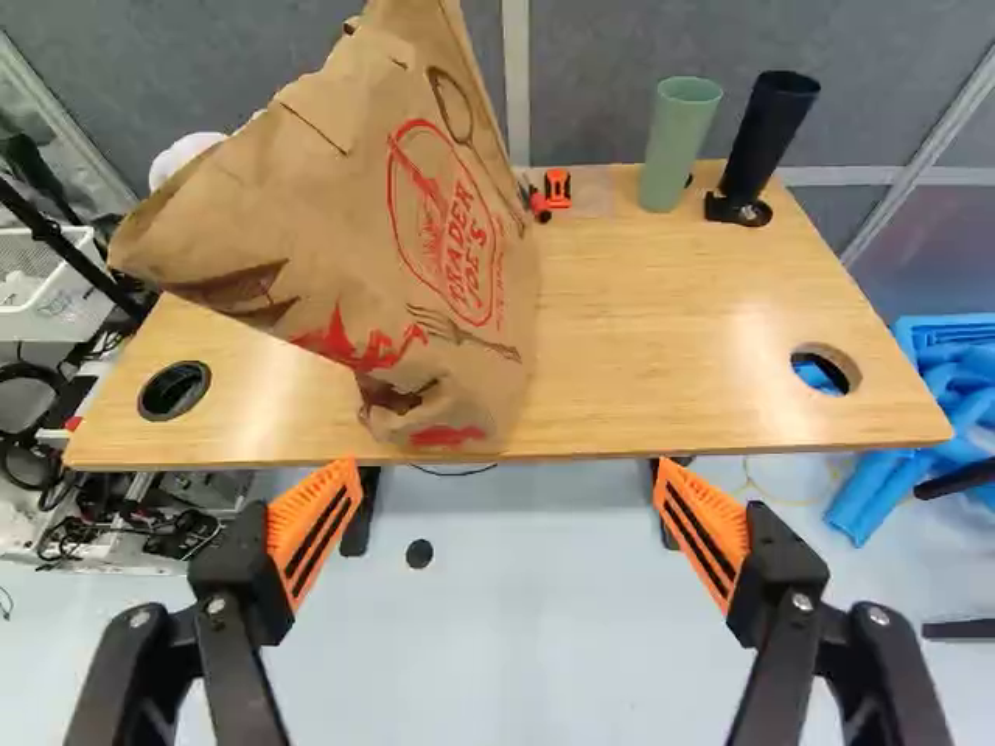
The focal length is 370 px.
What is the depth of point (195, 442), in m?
0.439
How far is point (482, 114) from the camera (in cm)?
38.4
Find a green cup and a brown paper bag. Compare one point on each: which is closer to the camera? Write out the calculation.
Green cup: at (675, 108), depth ≈ 50.9 cm
Brown paper bag: at (353, 224), depth ≈ 22.5 cm
Comparison: 22.5 < 50.9
Closer: brown paper bag
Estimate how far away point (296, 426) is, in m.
0.445
